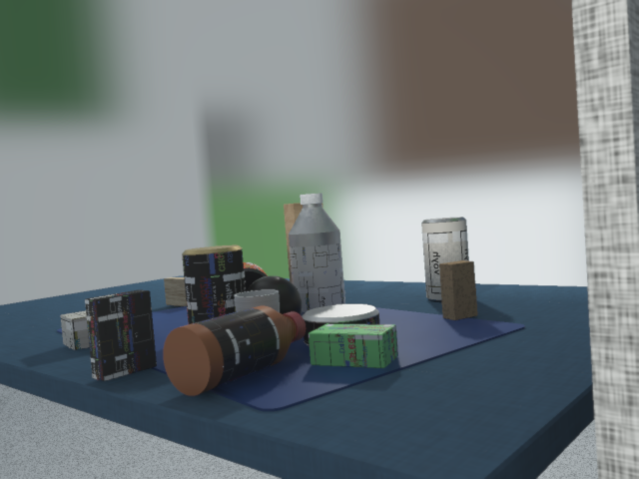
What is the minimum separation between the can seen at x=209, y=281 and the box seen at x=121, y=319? Approximately 100 mm.
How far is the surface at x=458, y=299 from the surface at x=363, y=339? Approximately 224 mm.
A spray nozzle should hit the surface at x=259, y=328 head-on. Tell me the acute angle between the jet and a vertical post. Approximately 58°.
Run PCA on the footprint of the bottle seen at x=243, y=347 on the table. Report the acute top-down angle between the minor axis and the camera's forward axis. Approximately 54°.
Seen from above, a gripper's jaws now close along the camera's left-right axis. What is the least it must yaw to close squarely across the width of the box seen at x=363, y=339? Approximately 65°.
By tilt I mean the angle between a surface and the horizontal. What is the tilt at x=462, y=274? Approximately 90°.
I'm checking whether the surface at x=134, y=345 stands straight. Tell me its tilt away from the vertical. Approximately 0°.
